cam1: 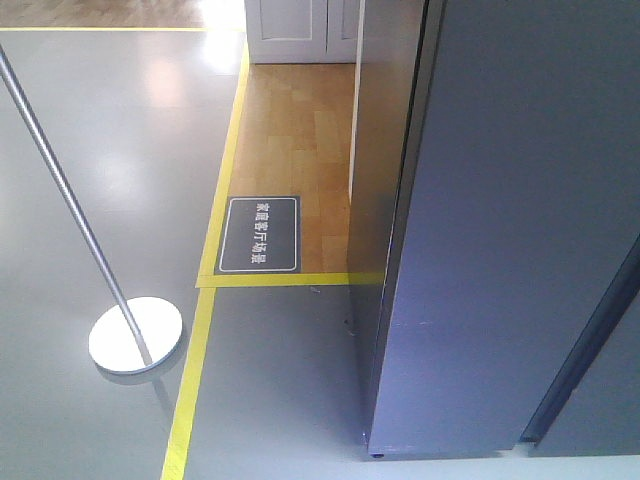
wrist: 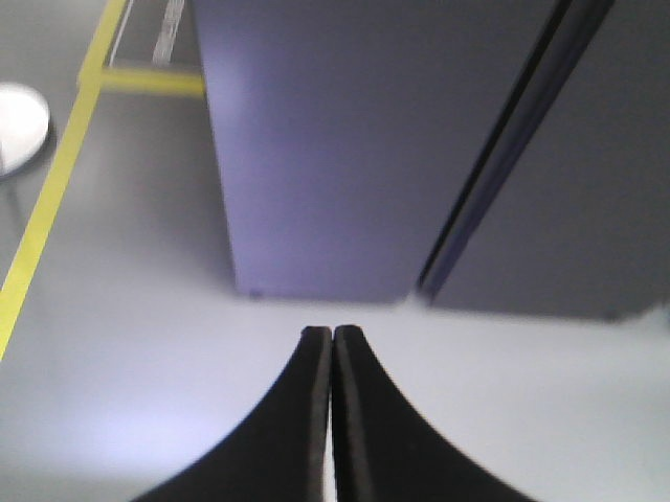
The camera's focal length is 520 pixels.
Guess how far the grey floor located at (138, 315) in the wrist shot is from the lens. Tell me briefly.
Around 113.4cm.
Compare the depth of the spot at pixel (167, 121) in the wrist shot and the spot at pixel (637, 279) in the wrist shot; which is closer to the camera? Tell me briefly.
the spot at pixel (637, 279) in the wrist shot
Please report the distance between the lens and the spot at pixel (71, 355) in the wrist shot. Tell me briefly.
Somewhere near 108.3cm.
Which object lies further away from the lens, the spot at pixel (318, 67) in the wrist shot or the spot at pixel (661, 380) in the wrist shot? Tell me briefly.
The more distant is the spot at pixel (661, 380) in the wrist shot.
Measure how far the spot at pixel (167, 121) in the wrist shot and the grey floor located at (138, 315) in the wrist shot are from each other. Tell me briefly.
It comes to 55.5cm.
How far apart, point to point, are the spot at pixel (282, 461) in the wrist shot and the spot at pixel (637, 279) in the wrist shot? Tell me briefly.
Just about 115.8cm.
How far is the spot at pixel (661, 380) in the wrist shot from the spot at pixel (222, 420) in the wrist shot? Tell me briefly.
Roughly 94.6cm.
